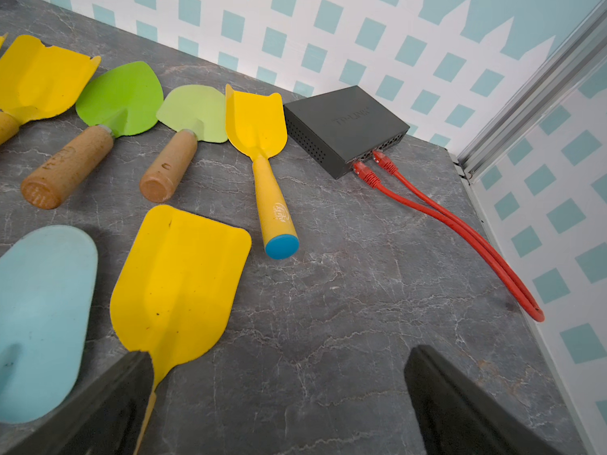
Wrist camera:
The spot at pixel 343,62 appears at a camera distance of 39.3 centimetres.
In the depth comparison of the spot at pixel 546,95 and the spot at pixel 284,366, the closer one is the spot at pixel 284,366.
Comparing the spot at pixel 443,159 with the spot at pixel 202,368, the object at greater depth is the spot at pixel 443,159.
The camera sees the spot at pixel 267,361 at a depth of 17.2 centimetres.
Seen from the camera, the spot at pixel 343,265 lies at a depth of 23.8 centimetres.
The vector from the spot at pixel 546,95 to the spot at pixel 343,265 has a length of 38.9 centimetres.
